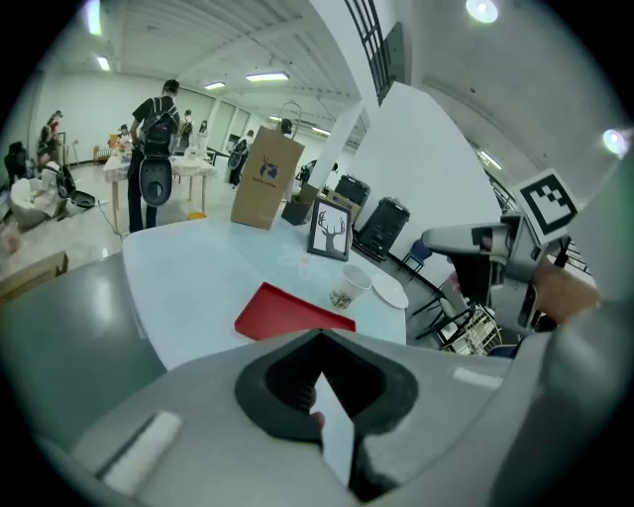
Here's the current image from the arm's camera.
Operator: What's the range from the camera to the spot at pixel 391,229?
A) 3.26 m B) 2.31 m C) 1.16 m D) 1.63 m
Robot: B) 2.31 m
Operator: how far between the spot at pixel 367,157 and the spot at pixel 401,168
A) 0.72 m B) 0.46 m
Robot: A) 0.72 m
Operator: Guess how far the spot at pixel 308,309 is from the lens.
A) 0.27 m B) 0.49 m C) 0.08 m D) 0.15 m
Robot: A) 0.27 m
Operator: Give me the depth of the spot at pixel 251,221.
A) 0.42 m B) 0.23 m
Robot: A) 0.42 m
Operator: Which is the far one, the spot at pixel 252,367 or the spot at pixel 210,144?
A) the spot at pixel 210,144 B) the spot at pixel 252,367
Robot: A) the spot at pixel 210,144
